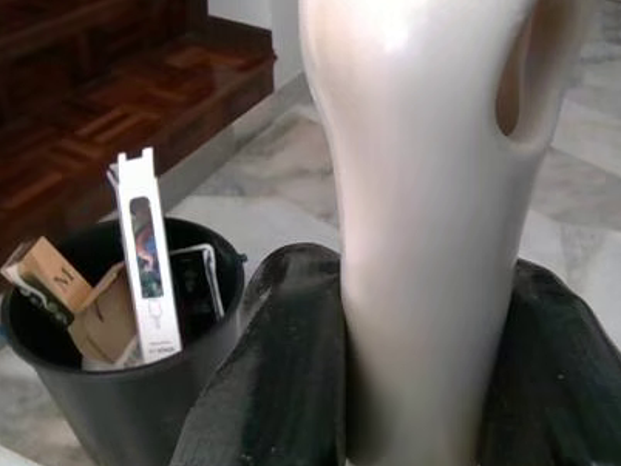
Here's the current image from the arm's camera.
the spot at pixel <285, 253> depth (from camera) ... 0.082 m
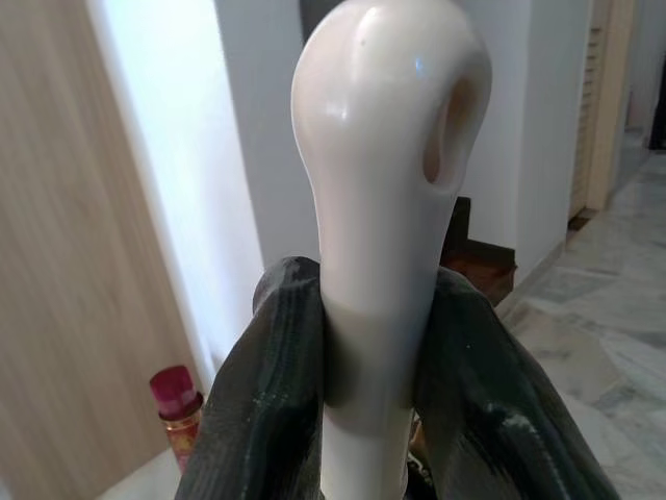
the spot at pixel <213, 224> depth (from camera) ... 0.767 m
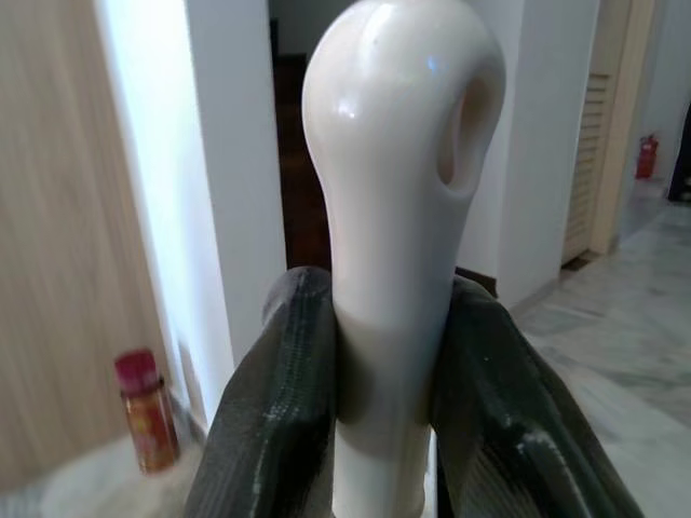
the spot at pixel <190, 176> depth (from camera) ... 0.783 m
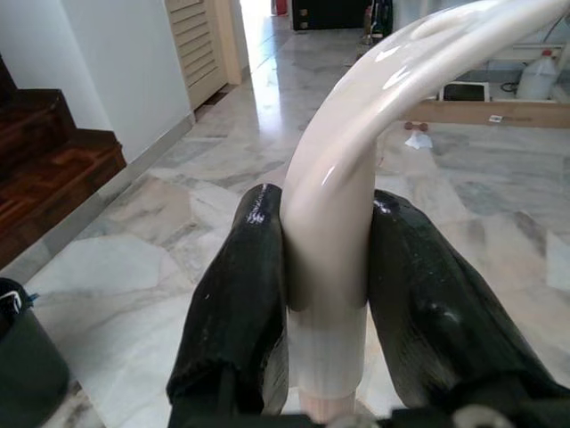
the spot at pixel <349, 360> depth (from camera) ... 0.103 m
